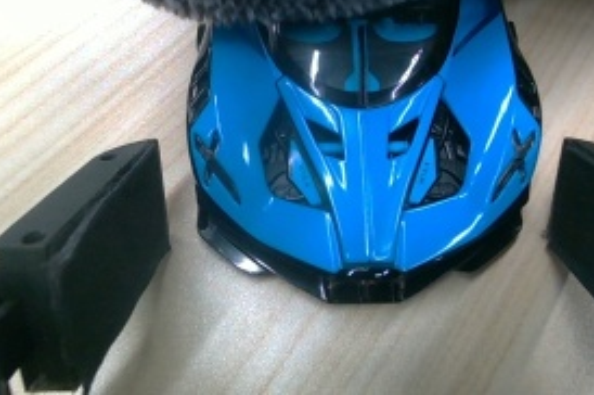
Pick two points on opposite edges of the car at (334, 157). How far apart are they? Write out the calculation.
True span ≈ 5.9 cm
Endpoints: (195, 178), (540, 128)
Span in the image = √((540 − 195)² + (178 − 128)²) = 349 px
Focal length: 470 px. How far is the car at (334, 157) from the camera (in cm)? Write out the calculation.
Depth = focal length × true span / span in the image = 470 × 5.9 / 349 = 7.9 cm
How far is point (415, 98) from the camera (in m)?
0.082
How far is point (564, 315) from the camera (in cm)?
9.4
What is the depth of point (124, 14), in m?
0.131
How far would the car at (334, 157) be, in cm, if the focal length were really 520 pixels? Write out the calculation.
Depth = focal length × true span / span in the image = 520 × 5.9 / 349 = 8.8 cm
